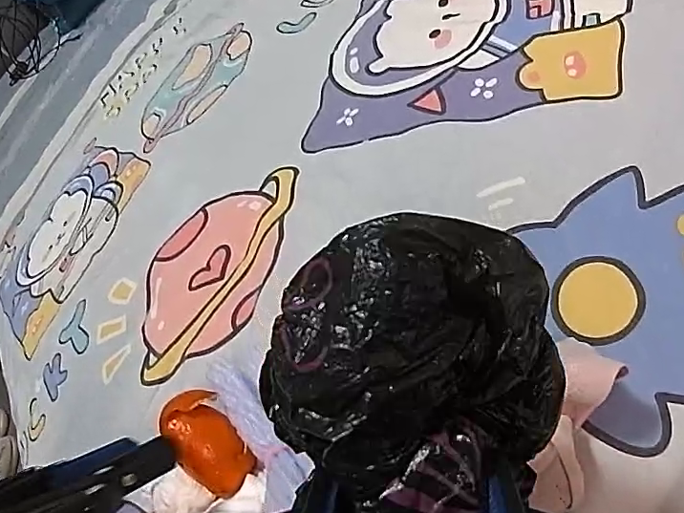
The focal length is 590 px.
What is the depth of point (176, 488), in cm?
30.5
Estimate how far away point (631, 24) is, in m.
0.329
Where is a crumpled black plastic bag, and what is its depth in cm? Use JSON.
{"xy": [411, 348], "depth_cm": 11.5}
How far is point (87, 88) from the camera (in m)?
0.861
